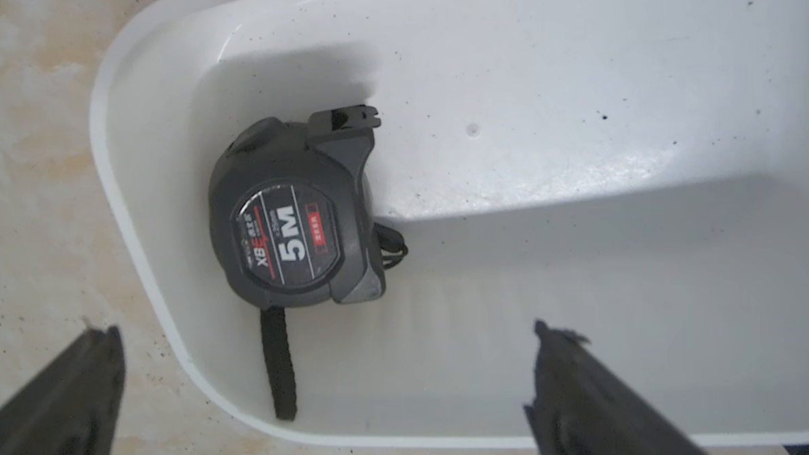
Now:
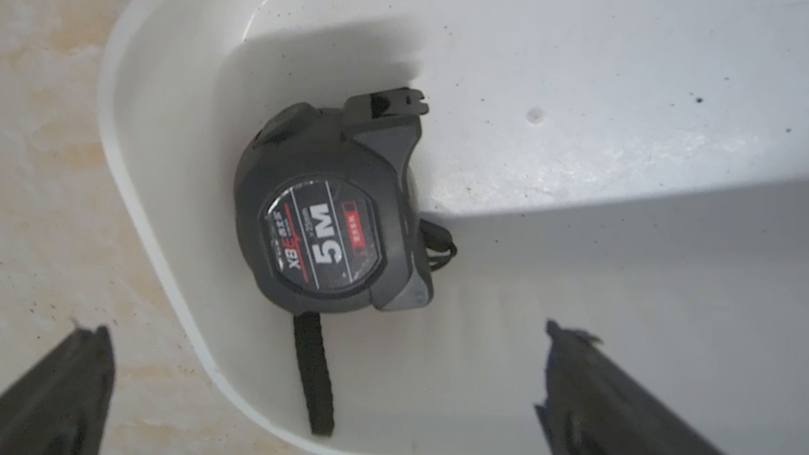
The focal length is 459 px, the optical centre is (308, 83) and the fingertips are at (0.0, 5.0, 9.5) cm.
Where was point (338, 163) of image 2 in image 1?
[302, 169]
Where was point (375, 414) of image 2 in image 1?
[336, 399]
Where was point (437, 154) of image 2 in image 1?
[390, 163]
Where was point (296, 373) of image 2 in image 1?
[262, 365]
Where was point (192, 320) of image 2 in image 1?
[170, 318]
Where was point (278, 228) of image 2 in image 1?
[248, 229]
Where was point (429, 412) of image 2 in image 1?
[384, 395]
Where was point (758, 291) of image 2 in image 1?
[659, 279]
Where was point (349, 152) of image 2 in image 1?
[312, 159]
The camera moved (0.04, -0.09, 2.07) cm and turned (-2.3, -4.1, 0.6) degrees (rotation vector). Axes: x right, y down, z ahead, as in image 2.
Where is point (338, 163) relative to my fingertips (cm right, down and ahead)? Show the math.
Same point in image 1: (302, 169)
Lens distortion: small
Corrected for the turn = (302, 169) rotated by (2.3, 4.1, -0.6) degrees = (336, 150)
Disparity in y = 150 - 163 = -13 px
Pixels from centre = 150 - 83 = 67 px
Depth = (focal length · move down - pixels from centre · move ahead) / disparity = (459 · (-0.09) - 67 · 2.07) / (-13) = (-41.31 - 138.69) / (-13) = -180 / (-13) = 13.8 cm
Right of the camera ≈ 0.9 cm
Down from the camera ≈ 2.2 cm
From the fingertips = (right, down, depth) - fingertips = (0.9, 2.2, 13.8) - (0.0, 5.0, 9.5) = (0.9, -2.8, 4.3) cm
Would closing now pinch that exact spot? no
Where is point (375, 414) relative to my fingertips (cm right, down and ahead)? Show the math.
Same point in image 1: (336, 399)
Lens distortion: small
Corrected for the turn = (336, 399) rotated by (2.3, 4.1, -0.6) degrees = (371, 374)
Disparity in y = 374 - 414 = -40 px
Pixels from centre = 374 - 83 = 291 px
Depth = (focal length · move down - pixels from centre · move ahead) / disparity = (459 · (-0.09) - 291 · 2.07) / (-40) = (-41.31 - 602.37) / (-40) = -643.68 / (-40) = 16.1 cm
Right of the camera ≈ 2.3 cm
Down from the camera ≈ 10.8 cm
From the fingertips = (right, down, depth) - fingertips = (2.3, 10.8, 16.1) - (0.0, 5.0, 9.5) = (2.3, 5.8, 6.6) cm
Would closing now pinch that exact spot? no
